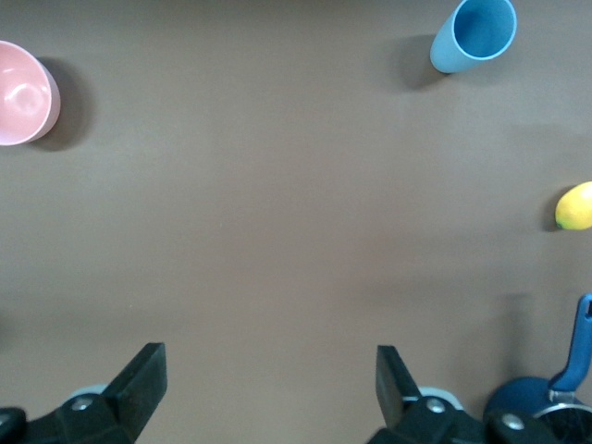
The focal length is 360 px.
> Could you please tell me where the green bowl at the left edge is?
The bowl there is pink, at the upper left.
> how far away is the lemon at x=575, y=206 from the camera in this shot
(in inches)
It's 20.3 inches away.
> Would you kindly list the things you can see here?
I can see a pink bowl, a blue cup, a yellow lemon, a blue-handled pan-like item and black gripper fingers.
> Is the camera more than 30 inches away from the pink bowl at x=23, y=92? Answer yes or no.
No
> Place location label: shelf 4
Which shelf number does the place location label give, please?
Shelf 4
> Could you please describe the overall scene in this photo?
The photo looks down on a plain grey-brown surface with a few colourful items near its edges and a mostly empty middle. A pink bowl sits at the upper left, while a blue cup, a yellow lemon and a blue-handled pan-like item are along the right side. Two dark gripper fingers reach in from the bottom.
